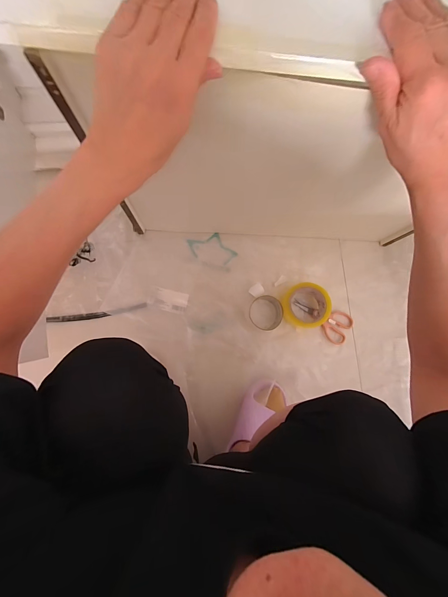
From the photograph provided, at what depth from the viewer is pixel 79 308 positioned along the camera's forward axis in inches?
21.75

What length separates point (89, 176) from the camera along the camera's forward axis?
0.205m

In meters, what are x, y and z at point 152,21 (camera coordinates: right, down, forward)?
(-0.051, -0.198, 0.182)

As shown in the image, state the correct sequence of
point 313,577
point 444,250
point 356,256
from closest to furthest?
point 313,577, point 444,250, point 356,256

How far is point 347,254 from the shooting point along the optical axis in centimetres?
61.7

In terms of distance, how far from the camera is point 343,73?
0.718ft

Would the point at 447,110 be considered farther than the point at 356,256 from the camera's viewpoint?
No

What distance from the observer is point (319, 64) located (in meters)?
0.220

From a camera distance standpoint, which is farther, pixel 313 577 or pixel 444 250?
pixel 444 250

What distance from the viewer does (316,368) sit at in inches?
23.09

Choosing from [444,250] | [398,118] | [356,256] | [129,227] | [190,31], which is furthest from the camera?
[356,256]

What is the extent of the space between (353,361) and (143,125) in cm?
61.5

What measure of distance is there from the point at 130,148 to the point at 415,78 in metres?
0.232

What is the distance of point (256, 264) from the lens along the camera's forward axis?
599 millimetres

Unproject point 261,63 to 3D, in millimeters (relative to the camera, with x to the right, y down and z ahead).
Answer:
(33, -204, 221)

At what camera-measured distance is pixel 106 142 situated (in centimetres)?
20.8

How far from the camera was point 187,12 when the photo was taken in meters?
0.187

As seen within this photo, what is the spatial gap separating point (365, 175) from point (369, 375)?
0.448m

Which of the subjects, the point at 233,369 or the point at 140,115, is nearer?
the point at 140,115

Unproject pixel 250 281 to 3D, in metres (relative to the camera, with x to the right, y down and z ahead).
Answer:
(0.062, -0.039, 0.592)

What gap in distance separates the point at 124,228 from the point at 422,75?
515mm

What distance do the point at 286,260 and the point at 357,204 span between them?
20.3 centimetres

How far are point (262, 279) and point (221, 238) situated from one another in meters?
0.139
